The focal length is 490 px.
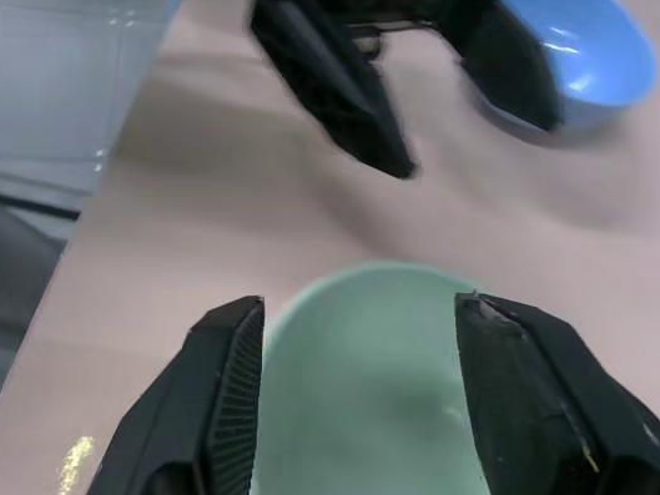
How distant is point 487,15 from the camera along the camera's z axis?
184 millimetres

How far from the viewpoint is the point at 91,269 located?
231 millimetres

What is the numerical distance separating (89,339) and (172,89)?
0.16 metres

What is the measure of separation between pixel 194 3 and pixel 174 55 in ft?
0.17

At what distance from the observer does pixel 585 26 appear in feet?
1.20

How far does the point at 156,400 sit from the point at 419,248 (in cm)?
22.8

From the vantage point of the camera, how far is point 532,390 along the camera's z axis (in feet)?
0.21

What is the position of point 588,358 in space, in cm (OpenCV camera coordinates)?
(3.6, 1.5, 6.8)

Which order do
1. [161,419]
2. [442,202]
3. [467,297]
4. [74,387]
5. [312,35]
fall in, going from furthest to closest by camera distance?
[442,202], [74,387], [312,35], [467,297], [161,419]

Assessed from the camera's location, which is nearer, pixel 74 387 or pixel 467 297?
pixel 467 297

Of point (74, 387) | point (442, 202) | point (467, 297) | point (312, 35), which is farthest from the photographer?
point (442, 202)

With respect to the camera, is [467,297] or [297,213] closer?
[467,297]

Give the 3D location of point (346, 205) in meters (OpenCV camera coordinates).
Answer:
(0.009, -0.024, 0.278)

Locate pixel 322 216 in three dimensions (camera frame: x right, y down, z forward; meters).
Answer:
(-0.004, -0.017, 0.270)

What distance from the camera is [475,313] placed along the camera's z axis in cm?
9.0

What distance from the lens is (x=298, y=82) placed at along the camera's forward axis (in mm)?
155

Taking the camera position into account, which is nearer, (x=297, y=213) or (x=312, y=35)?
(x=312, y=35)

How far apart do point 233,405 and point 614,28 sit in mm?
405

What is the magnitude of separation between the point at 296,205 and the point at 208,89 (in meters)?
0.09

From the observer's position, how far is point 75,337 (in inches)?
8.45

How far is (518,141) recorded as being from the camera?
1.128 ft

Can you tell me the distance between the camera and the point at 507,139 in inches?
13.46

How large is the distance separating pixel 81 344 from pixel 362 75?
16.9cm
